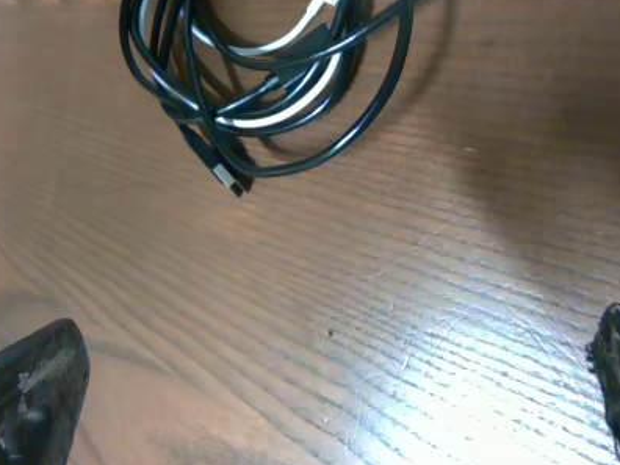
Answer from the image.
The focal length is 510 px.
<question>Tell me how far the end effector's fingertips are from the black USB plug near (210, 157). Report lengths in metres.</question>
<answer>0.142 m</answer>
